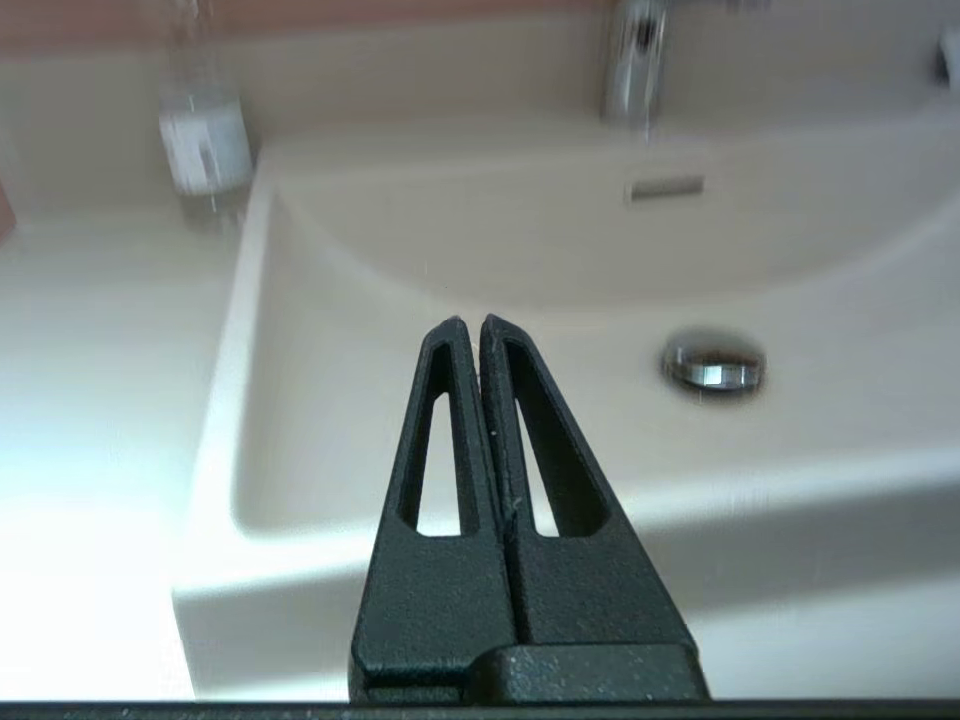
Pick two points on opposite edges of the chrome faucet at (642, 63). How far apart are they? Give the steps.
Physical size ≈ 4.2 cm
Endpoints: (608, 60), (661, 66)
Size in the image = √((661 - 608)² + (66 - 60)²) = 53 px
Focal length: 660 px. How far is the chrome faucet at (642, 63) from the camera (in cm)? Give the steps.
Distance from the camera = focal length × physical size / size in the image = 660 × 4.2 / 53 = 52.3 cm
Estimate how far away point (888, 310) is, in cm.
48.7
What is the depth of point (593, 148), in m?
0.503
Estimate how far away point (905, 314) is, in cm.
48.0
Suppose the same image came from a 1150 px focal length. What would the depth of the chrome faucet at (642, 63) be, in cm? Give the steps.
Distance from the camera = focal length × physical size / size in the image = 1150 × 4.2 / 53 = 91.1 cm
